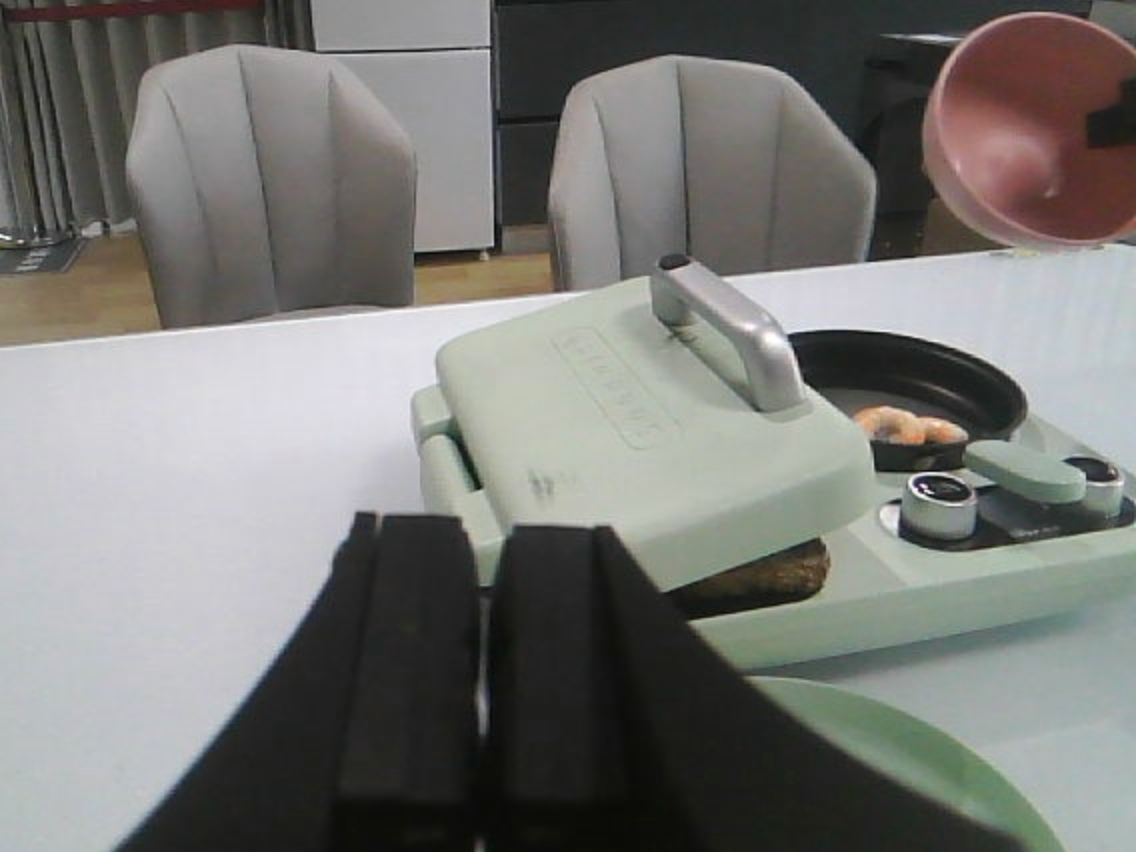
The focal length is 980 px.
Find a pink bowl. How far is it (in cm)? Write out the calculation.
Position in the image: (1009, 161)
Edges: (1029, 13), (1029, 245)
Size in the image = 245 - 13 = 232 px
Physical size ≈ 12.8 cm
Depth = focal length × physical size / size in the image = 980 × 12.8 / 232 = 54.1 cm
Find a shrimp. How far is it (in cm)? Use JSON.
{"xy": [889, 425], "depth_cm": 56.9}
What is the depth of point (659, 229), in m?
1.471
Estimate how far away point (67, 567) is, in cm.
57.5
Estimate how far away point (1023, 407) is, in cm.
57.2
